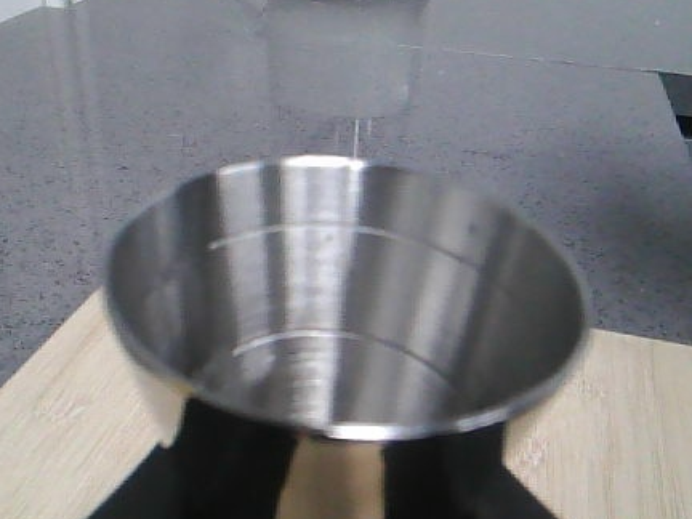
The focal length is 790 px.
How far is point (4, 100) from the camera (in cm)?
60.5
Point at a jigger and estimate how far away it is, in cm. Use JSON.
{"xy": [332, 322], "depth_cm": 10.1}
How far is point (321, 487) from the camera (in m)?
0.062
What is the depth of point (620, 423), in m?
0.292
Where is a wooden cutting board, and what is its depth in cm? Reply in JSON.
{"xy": [652, 452], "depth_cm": 28.0}
